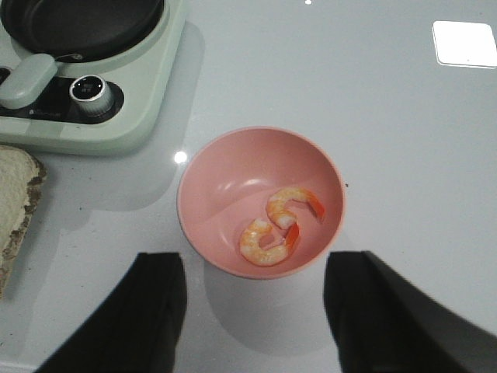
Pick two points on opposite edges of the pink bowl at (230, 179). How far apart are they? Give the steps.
Actual span ≈ 13.2 cm
Edge pixels: (177, 202), (344, 202)
Apparent span = 344 - 177 = 167 px
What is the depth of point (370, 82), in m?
0.437
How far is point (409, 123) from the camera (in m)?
0.408
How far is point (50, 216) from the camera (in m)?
0.368
